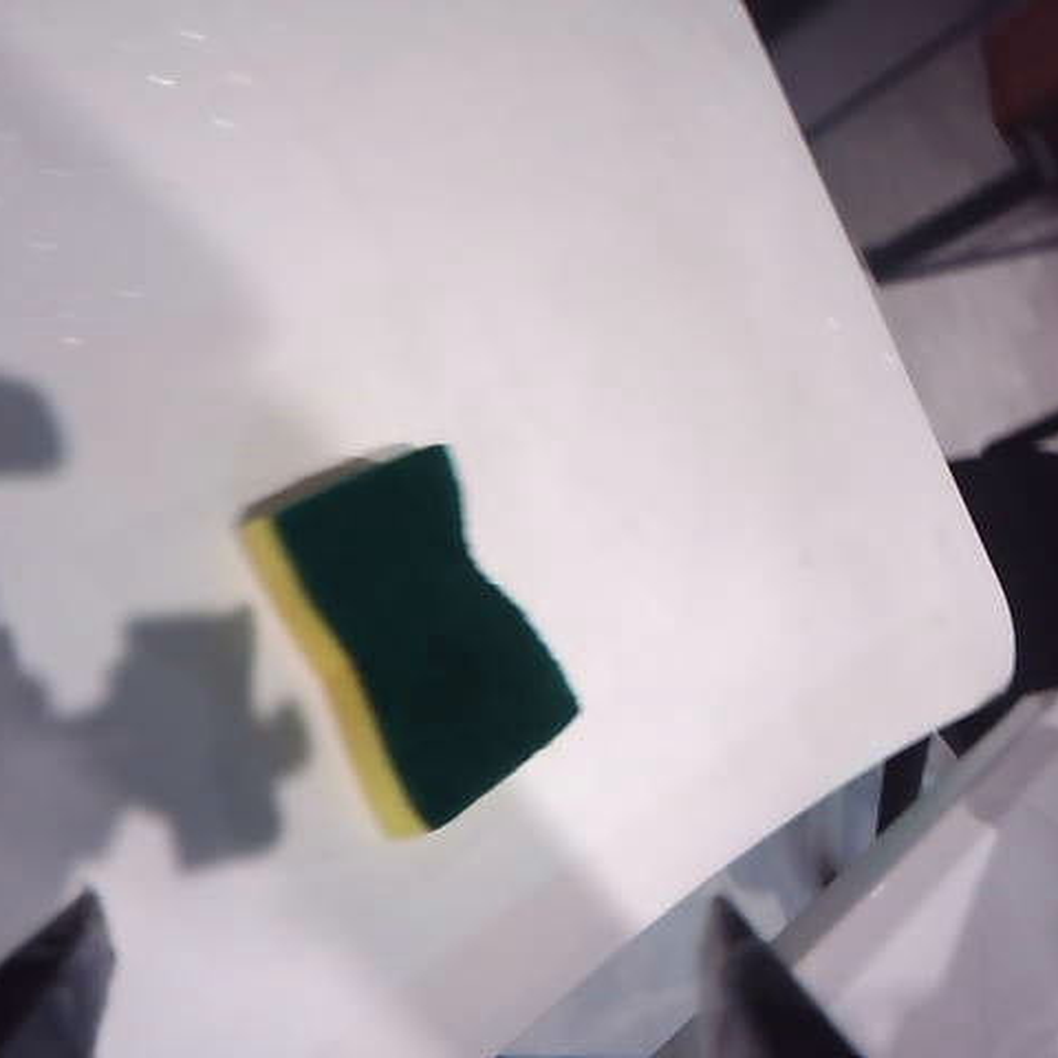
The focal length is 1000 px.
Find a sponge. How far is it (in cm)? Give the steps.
Position in the image: (411, 635)
Opposite edges: (330, 467), (490, 787)
Span in pixels = √((490 − 330)² + (787 − 467)²) = 358 px
Physical span ≈ 11.2 cm
Depth = focal length × physical span ÷ span in pixels = 1000 × 11.2 ÷ 358 = 31.3 cm
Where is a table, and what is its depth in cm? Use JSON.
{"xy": [702, 331], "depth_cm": 45.7}
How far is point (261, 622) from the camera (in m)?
0.293
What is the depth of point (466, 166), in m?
0.399
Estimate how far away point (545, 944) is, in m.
0.320
